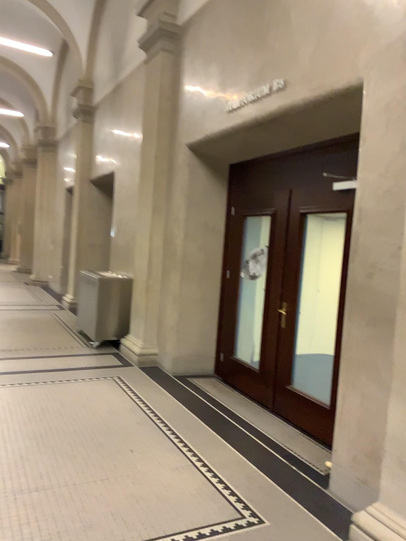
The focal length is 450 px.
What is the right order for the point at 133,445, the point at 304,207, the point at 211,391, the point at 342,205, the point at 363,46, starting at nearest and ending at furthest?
the point at 363,46 < the point at 133,445 < the point at 342,205 < the point at 304,207 < the point at 211,391

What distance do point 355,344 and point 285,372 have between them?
1.63 meters

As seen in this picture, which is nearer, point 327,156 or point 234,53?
point 327,156

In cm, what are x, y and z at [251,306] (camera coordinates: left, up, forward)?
(-54, -46, 493)

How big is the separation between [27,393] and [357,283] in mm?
3249

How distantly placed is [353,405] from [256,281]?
2.21 meters

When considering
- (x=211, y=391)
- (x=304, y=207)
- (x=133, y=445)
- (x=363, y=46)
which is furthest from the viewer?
(x=211, y=391)

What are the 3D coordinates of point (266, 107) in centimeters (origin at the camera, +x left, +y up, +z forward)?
(-55, 134, 386)

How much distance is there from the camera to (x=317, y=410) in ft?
13.0

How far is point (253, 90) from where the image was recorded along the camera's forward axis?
4070mm

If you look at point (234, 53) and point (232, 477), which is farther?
point (234, 53)

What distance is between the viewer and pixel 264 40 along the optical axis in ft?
12.9

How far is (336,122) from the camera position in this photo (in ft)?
11.6

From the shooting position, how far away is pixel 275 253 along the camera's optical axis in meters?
4.50

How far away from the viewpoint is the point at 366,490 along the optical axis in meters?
2.76

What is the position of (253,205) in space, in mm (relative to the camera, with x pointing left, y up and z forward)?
(-565, 654, 4945)

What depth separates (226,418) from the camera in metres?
4.12

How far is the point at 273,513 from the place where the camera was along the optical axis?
272 centimetres

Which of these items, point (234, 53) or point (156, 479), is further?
point (234, 53)

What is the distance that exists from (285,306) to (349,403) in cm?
156

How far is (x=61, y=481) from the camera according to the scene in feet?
9.44

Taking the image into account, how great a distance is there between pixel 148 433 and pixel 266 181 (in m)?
2.74

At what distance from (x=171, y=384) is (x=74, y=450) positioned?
1.78 meters
